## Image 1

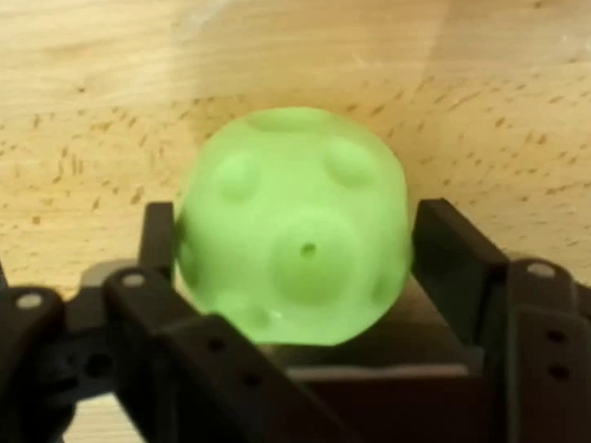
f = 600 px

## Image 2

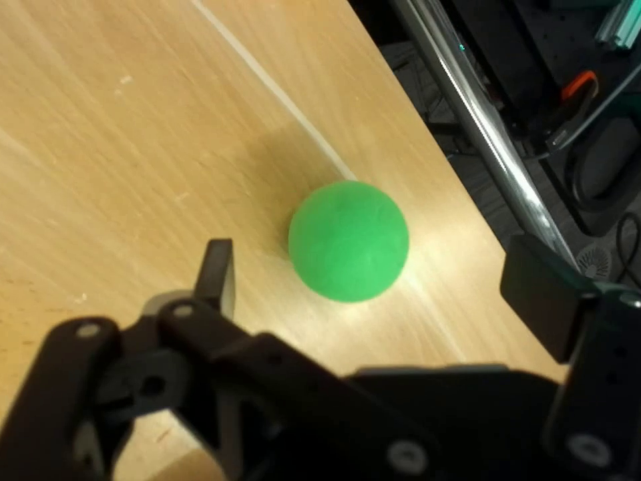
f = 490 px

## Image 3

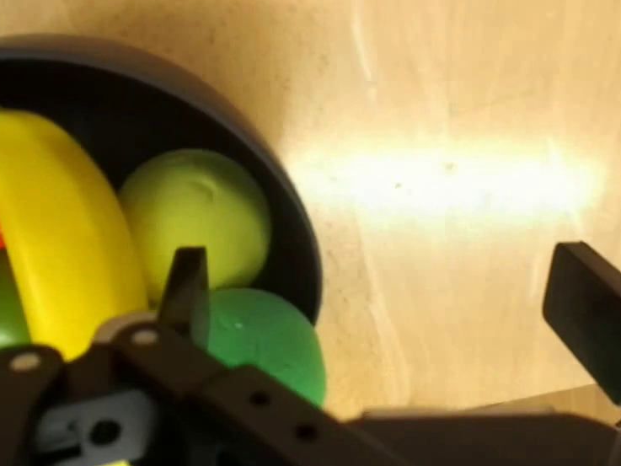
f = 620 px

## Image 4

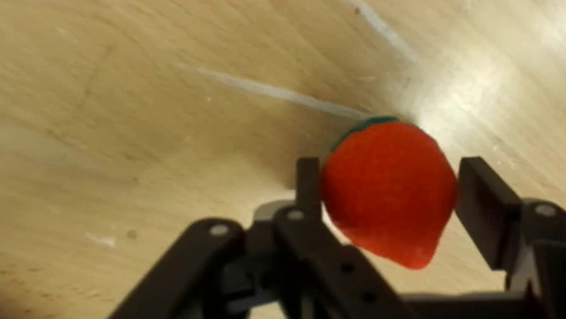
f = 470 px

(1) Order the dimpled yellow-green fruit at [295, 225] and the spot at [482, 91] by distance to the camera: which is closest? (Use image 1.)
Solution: The dimpled yellow-green fruit at [295, 225], I think.
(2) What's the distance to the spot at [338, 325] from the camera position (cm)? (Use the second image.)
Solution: I'd estimate 28.9 centimeters.
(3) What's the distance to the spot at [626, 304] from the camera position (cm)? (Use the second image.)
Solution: It's roughly 10.9 centimeters from the lens.
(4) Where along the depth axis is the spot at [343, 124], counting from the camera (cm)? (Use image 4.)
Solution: It's roughly 17.6 centimeters from the lens.
